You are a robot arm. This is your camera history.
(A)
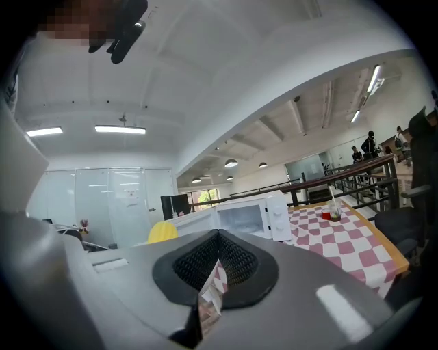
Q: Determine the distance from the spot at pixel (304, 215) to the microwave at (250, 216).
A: 1.5 ft
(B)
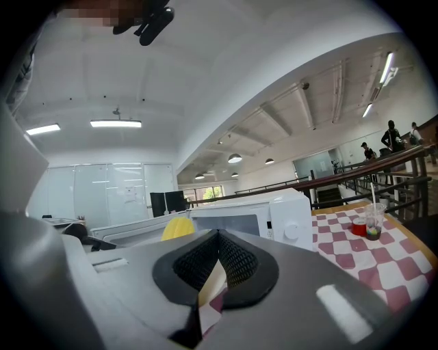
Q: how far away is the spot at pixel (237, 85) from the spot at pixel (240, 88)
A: 0.4 ft
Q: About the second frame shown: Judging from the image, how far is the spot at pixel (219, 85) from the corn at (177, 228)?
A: 7.7 ft
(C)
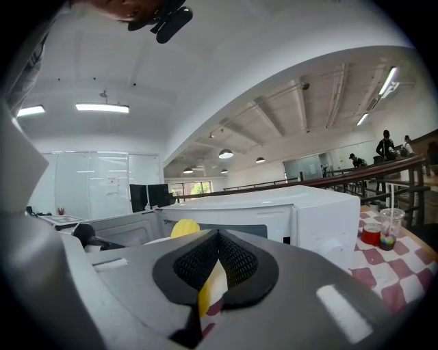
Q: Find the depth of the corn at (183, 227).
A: 0.5 ft
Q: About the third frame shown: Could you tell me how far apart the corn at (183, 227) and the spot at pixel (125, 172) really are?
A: 10.7 ft
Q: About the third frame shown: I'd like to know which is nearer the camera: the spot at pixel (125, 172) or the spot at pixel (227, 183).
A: the spot at pixel (125, 172)
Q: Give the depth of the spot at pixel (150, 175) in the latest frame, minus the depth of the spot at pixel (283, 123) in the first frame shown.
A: -3.4 ft
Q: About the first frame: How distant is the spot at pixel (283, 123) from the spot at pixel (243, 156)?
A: 8.3 ft
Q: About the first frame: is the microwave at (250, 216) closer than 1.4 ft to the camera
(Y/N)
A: N
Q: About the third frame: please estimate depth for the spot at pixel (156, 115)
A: 8.6 ft
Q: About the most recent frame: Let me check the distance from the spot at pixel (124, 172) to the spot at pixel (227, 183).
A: 14.1 ft
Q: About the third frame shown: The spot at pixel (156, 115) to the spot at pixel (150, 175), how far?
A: 6.1 ft
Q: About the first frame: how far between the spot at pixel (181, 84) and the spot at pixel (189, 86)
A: 0.6 ft
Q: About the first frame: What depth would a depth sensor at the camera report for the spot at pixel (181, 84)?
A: 6.1 ft
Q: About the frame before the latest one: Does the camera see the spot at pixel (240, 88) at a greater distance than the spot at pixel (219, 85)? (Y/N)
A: N
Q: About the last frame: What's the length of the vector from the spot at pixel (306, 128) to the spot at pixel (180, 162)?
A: 19.9 ft
